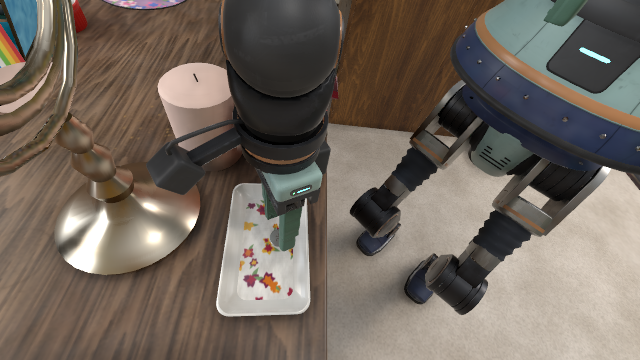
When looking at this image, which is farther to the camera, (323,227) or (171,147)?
(323,227)

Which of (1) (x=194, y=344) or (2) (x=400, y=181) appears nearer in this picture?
(1) (x=194, y=344)

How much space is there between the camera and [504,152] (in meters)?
0.624

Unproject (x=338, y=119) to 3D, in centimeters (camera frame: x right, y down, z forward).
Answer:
(10.6, -34.6, 163.2)

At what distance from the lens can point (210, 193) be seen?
0.395 m

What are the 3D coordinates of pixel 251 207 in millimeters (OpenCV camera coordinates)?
(-93, 37, 387)

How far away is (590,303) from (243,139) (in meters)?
1.657

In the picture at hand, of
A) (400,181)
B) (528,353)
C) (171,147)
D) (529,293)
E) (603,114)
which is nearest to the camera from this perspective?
(171,147)

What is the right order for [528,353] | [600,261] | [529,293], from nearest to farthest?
[528,353] < [529,293] < [600,261]

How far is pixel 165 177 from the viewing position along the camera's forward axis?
0.177 m

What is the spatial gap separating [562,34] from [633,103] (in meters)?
0.119

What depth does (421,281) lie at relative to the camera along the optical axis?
109.9cm

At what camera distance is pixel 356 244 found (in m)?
1.217

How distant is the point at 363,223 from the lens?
32.37 inches

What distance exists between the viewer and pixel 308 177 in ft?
0.717

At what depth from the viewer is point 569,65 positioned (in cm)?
36.7

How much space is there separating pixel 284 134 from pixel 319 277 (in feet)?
0.723

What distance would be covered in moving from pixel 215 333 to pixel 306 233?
5.71 inches

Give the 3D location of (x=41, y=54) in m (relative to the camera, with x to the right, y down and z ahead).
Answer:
(-0.201, -0.090, 0.206)

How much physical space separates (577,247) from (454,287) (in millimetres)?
1123

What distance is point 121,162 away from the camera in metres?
0.406

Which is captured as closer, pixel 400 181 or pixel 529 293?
pixel 400 181

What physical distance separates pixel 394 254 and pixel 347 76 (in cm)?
87.1
